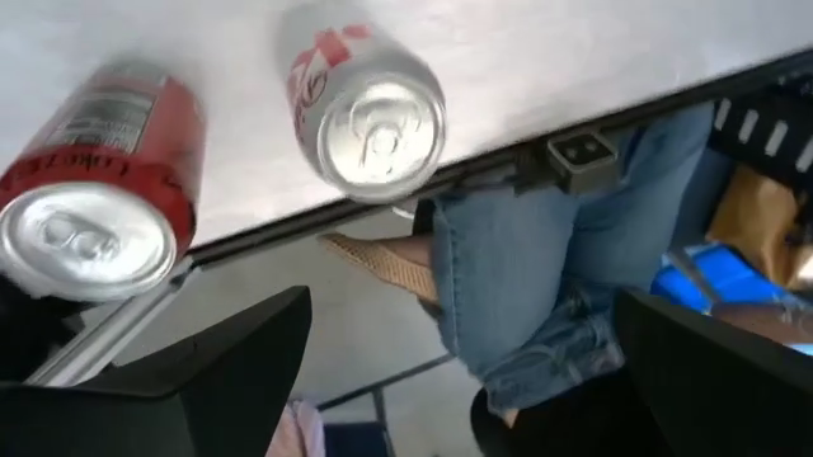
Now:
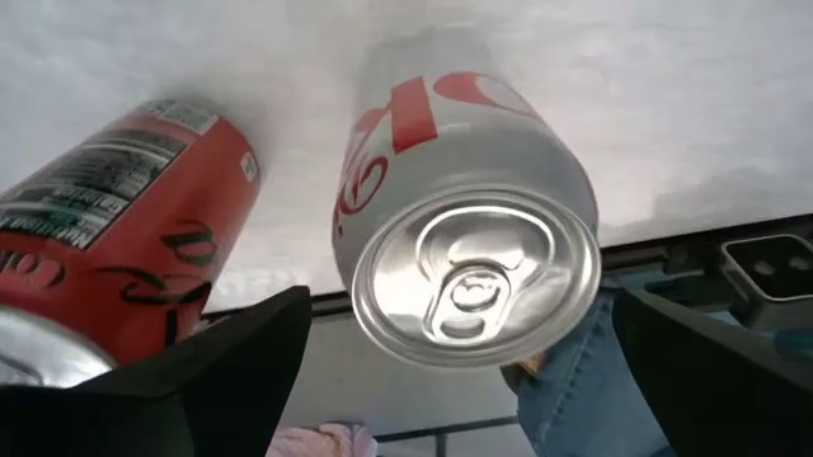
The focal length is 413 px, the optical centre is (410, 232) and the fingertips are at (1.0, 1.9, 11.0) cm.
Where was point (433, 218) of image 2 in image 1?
[356, 100]
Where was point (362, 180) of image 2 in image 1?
[314, 85]
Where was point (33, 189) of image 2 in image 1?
[74, 122]
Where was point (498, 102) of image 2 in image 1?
[380, 38]
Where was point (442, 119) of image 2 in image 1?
[353, 48]
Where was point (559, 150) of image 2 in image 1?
[419, 60]
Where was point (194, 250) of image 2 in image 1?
[188, 162]
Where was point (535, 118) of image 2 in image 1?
[403, 46]
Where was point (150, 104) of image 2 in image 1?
[110, 68]
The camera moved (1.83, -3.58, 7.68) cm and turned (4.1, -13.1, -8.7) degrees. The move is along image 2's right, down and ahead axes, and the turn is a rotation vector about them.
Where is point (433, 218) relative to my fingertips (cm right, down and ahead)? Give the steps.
In image 1: (356, 100)
Lens distortion: small
With the camera's turn undone = (356, 100) rotated by (-4.1, 13.1, 8.7) degrees = (469, 132)
Parallax in y = 132 - 218 = -86 px
Pixels from centre = 132 - 232 = -100 px
Depth = (focal length × move down - pixels from centre × move ahead) / parallax = (413 × (-3.58) - (-100) × 7.68) / (-86) = (-1478.54 - (-768)) / (-86) = -710.54 / (-86) = 8.3 cm
Right of the camera = (x - centre x) × depth / focal length = (433 - 410) × 8.3 / 413 = 0.5 cm
Down from the camera = (y - centre y) × depth / focal length = (218 - 232) × 8.3 / 413 = -0.3 cm
Offset = (right, down, depth) - fingertips = (0.5, -0.3, 8.3) - (1.0, 1.9, 11.0) = (-0.5, -2.2, -2.7) cm
Between the fingers? no
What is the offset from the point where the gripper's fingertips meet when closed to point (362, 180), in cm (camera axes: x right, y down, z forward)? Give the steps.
In image 1: (314, 85)
Lens distortion: small
With the camera's turn undone = (314, 85) rotated by (-4.1, 13.1, 8.7) degrees = (431, 115)
Parallax in x = 431 - 362 = 69 px
Pixels from centre = 431 - 410 = 21 px
Depth = (focal length × move right - pixels from centre × move ahead) / parallax = (413 × 1.83 - 21 × 7.68) / 69 = (755.79 - 161.28) / 69 = 594.51 / 69 = 8.6 cm
Right of the camera = (x - centre x) × depth / focal length = (362 - 410) × 8.6 / 413 = -1.0 cm
Down from the camera = (y - centre y) × depth / focal length = (180 - 232) × 8.6 / 413 = -1.1 cm
Offset = (right, down, depth) - fingertips = (-1.0, -1.1, 8.6) - (1.0, 1.9, 11.0) = (-2.0, -3.0, -2.4) cm
Between the fingers? no
